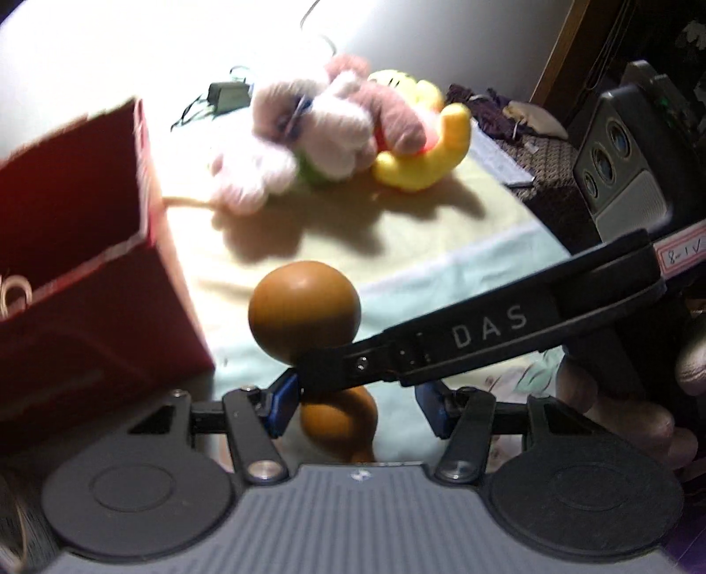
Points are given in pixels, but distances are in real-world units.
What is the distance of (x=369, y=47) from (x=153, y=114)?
53.8cm

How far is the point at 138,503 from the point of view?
40 millimetres

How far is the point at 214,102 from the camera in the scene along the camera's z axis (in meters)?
0.392

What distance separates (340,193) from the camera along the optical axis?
1.121ft

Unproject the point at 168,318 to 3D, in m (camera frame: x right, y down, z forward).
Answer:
(-0.107, 0.013, 0.157)

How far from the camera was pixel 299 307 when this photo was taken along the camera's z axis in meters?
0.142

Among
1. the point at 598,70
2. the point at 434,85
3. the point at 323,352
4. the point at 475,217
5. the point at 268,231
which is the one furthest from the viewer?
the point at 598,70

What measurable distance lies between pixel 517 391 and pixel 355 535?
0.787ft

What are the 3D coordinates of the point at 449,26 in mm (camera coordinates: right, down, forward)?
(242, -756, 676)

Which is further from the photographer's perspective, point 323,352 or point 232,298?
point 232,298

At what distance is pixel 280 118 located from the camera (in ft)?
0.823

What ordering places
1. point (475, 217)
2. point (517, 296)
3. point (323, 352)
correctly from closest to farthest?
point (517, 296) → point (323, 352) → point (475, 217)

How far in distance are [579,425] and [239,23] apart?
0.757 metres

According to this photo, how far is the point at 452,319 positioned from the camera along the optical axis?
0.278 ft

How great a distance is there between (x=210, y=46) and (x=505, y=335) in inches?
28.40

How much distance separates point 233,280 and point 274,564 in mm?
248

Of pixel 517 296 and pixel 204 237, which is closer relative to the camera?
pixel 517 296

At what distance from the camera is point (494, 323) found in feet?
0.260

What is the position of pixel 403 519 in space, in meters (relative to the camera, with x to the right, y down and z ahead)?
(0.007, 0.039, 0.047)

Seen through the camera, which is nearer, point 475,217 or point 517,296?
point 517,296

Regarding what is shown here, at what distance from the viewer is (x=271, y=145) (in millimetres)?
257

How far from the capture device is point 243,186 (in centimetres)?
24.6

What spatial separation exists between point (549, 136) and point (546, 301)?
3.976ft
